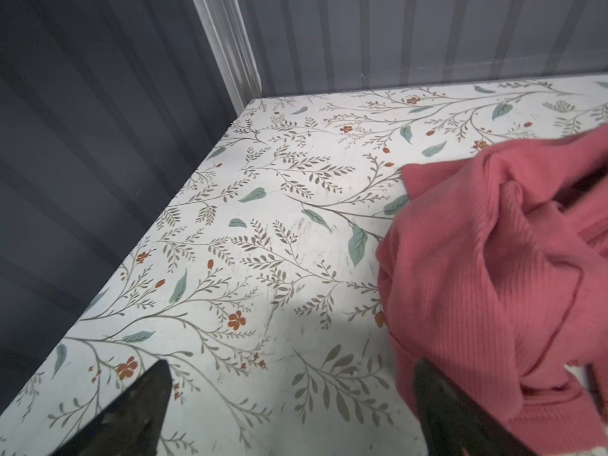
Question: Which is farther from the spot the photo was taken from, pixel <366, 319> or pixel <100, 322>?
Answer: Pixel <100, 322> is further.

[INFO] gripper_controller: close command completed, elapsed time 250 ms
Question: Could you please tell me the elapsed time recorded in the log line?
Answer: The recorded elapsed time is 250 ms.

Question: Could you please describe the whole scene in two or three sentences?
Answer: A crumpled pinkish-red cloth lies on the right side of a white surface printed with leaves, vines and small orange-red flowers. Grey ridged panels enclose the surface at the left and back, meeting at a pale vertical strip in the corner. Two dark, blurry gripper fingers show at the bottom edge.

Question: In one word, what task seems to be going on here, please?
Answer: Folding

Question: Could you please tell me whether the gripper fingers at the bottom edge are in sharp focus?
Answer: No, the gripper fingers look dark and blurry.

Question: What's the depth to the cloth at <518, 276>? Give it in inches.
Answer: Approximately 4.1 in.

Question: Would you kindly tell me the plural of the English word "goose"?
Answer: The plural of "goose" is "geese".

